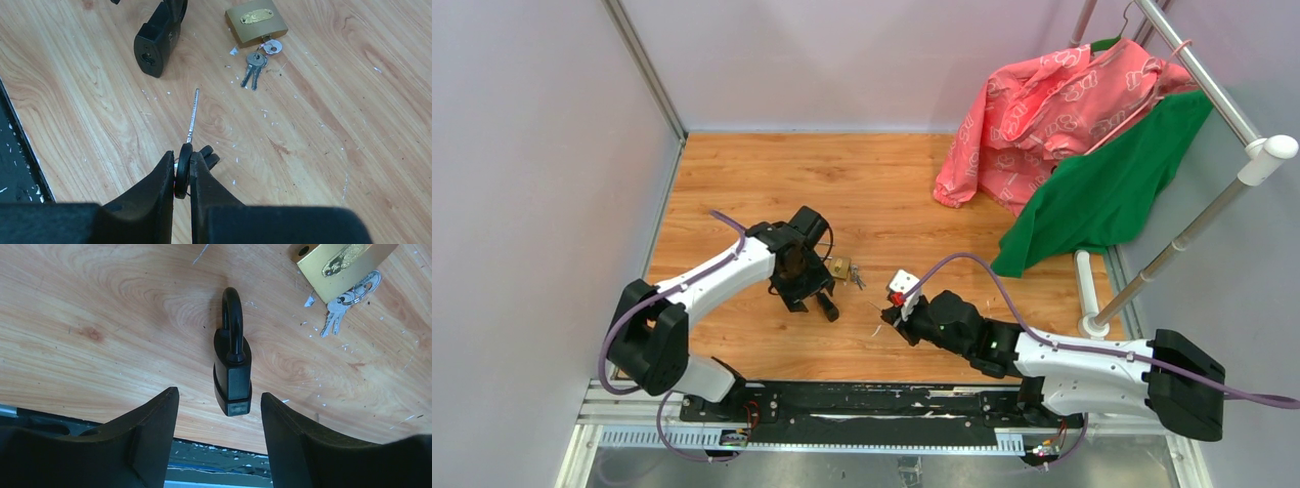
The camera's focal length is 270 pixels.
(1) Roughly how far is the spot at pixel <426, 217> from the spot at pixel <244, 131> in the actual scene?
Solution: 186mm.
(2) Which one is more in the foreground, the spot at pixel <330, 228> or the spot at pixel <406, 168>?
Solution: The spot at pixel <330, 228>.
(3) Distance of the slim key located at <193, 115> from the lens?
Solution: 245mm.
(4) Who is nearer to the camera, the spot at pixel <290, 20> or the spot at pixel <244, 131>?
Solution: The spot at pixel <244, 131>.
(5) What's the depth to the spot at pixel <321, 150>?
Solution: 271mm.
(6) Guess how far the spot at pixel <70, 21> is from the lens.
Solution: 282mm.
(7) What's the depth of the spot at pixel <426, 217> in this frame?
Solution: 263mm.
